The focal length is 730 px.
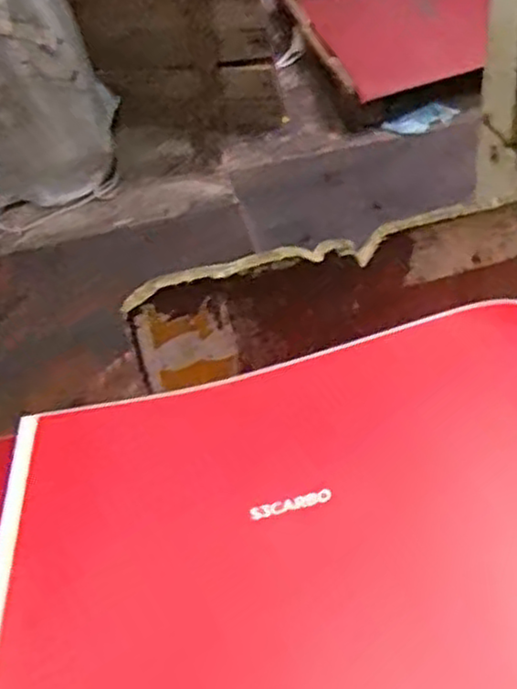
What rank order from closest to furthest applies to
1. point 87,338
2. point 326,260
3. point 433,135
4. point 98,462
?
point 98,462 → point 326,260 → point 87,338 → point 433,135

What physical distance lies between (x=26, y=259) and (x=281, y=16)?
53.04 inches

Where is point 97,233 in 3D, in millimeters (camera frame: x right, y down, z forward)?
(-358, -252, 1659)

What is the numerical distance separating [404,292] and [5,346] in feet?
3.287

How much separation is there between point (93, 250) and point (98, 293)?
0.329 feet

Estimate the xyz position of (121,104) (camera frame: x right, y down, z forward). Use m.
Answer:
(-0.336, -0.590, 1.783)

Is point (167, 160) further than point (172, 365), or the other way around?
point (167, 160)

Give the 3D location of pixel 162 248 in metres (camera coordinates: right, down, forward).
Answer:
(-0.209, -0.214, 1.612)

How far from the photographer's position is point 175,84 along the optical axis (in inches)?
69.66

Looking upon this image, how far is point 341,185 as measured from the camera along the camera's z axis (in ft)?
5.530

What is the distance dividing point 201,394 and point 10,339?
3.302 feet

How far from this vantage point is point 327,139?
1.818 meters

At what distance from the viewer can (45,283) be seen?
63.37 inches

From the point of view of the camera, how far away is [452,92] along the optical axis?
1749 millimetres

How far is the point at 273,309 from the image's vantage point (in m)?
0.832

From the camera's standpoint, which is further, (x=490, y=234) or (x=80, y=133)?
(x=80, y=133)

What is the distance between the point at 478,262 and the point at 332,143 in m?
1.022

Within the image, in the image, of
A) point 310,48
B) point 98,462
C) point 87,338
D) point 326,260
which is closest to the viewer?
point 98,462

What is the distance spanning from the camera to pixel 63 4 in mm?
1458

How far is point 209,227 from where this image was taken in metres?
1.567

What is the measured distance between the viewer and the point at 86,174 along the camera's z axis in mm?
1733

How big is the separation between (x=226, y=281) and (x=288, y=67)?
159.6 cm

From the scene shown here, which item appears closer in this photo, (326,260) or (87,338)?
(326,260)
